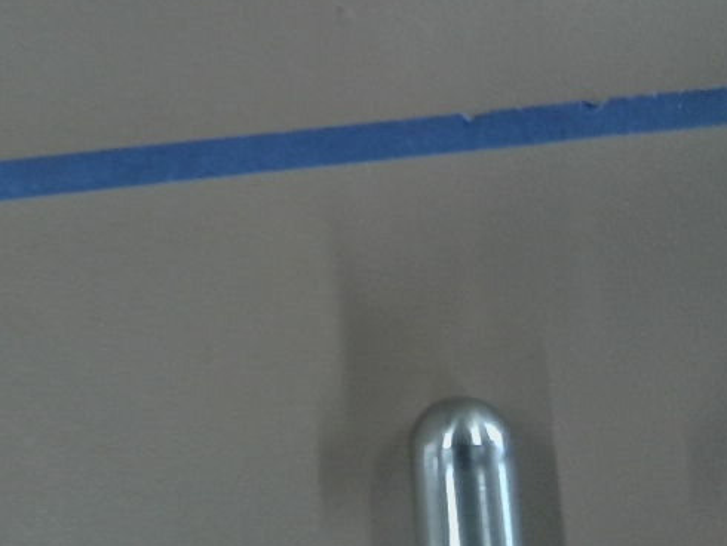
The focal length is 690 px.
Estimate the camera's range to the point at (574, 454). 7.0 inches
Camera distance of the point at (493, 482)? 6.4 inches
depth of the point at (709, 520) 7.0 inches
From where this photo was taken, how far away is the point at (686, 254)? 6.9 inches
